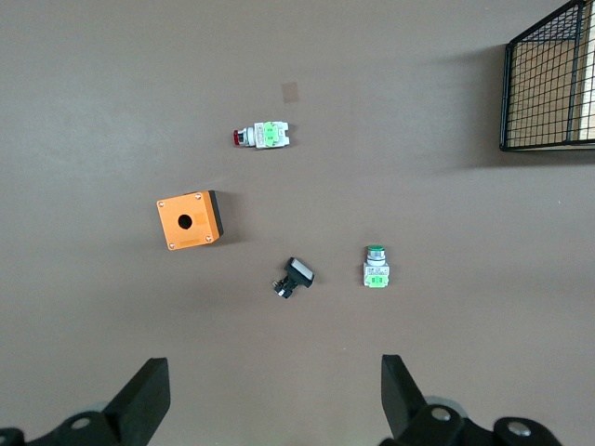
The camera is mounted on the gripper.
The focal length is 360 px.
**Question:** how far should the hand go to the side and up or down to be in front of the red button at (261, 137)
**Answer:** Left 48 mm, up 163 mm.

